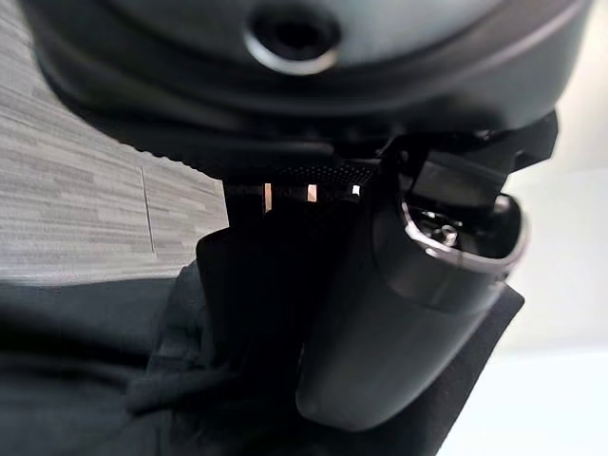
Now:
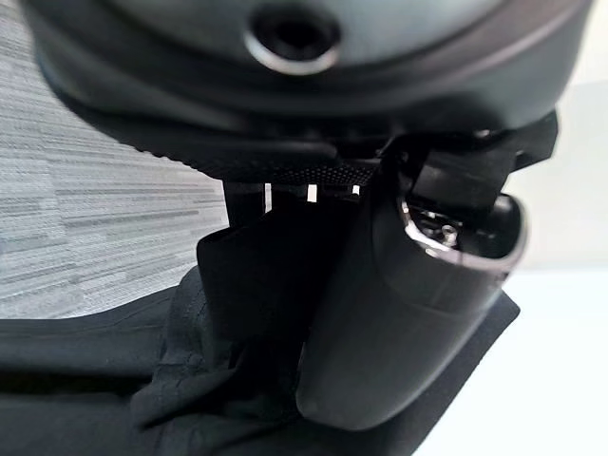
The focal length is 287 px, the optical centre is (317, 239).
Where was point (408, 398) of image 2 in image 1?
on the gripper
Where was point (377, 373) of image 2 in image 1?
on the gripper
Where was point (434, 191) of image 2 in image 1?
on the gripper
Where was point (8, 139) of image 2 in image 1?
out of view
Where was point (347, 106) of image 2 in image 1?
on the gripper
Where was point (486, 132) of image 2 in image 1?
on the gripper
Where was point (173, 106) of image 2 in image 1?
on the gripper
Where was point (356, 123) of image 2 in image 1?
on the gripper
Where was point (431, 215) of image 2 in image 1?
on the gripper
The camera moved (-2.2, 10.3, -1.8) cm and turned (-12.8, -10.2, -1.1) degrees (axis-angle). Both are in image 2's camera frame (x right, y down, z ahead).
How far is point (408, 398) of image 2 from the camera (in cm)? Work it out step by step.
Same point in image 1: it moves with the camera, so can't triangulate
Depth by eye: about 7.1 cm
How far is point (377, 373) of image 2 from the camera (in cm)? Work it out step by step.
Same point in image 1: it moves with the camera, so can't triangulate
Depth by eye: about 6.6 cm
